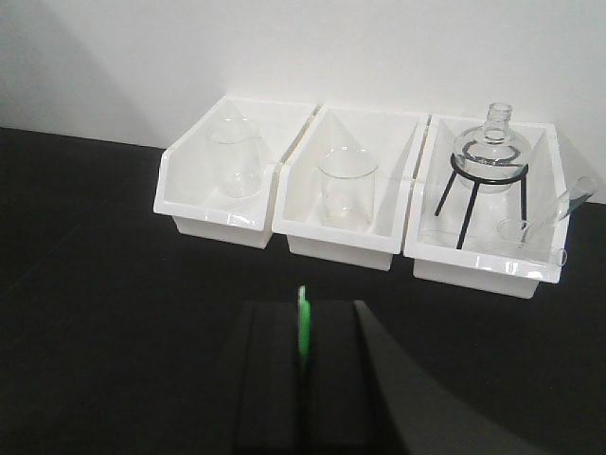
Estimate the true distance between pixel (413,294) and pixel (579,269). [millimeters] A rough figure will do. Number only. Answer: 202
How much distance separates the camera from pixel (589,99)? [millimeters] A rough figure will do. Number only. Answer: 577
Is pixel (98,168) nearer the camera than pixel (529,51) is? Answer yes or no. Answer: no
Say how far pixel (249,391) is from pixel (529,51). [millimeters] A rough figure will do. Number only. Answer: 604
